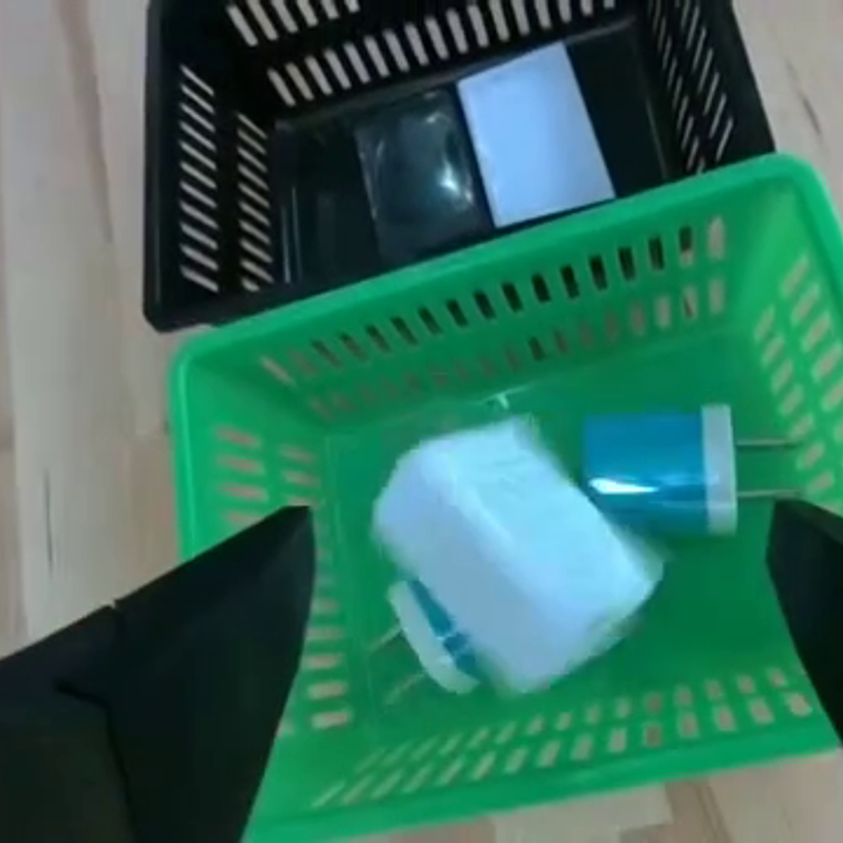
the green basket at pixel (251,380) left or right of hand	left
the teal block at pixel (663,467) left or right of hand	right
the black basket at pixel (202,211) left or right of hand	left
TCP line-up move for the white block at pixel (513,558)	5 mm to the left; 32 mm down
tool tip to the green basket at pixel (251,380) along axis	89 mm
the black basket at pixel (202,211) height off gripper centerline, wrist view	35 mm up
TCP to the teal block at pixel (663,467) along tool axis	61 mm
